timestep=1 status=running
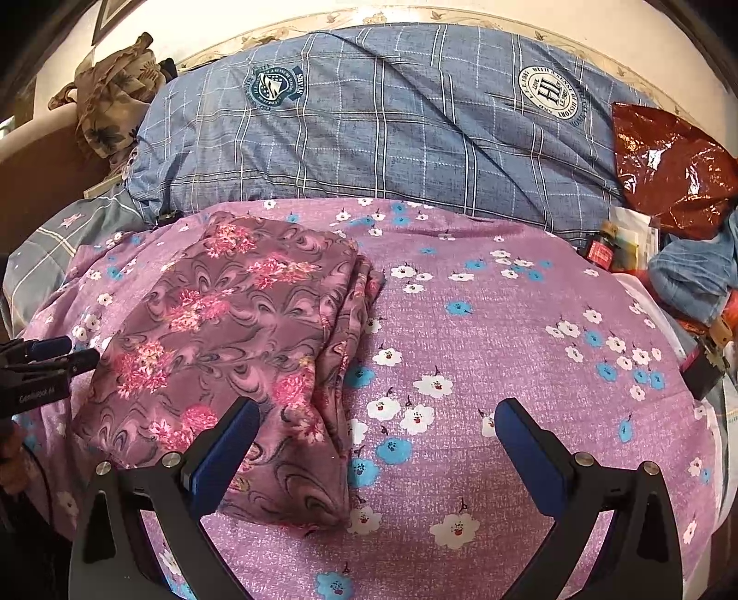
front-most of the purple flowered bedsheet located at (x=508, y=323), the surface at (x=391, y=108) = purple flowered bedsheet located at (x=508, y=323)
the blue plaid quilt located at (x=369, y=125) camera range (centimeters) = 41
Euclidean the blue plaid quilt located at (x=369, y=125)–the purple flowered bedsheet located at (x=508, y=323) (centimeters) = 40
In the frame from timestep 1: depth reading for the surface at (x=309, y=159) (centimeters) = 45
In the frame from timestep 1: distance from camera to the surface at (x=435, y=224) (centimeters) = 41
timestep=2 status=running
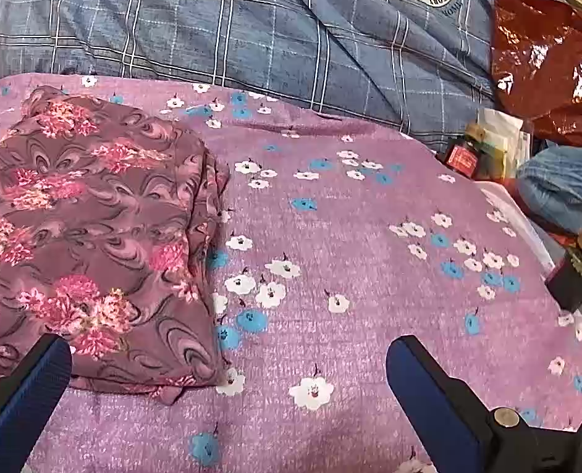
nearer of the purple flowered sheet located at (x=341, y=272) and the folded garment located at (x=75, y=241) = folded garment
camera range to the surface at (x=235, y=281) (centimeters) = 27
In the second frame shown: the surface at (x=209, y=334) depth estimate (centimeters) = 21
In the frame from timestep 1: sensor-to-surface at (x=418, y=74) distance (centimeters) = 35
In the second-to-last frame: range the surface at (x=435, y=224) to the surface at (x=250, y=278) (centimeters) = 29
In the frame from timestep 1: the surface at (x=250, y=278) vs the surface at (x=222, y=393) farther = surface at (x=250, y=278)
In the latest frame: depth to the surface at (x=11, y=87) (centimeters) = 46
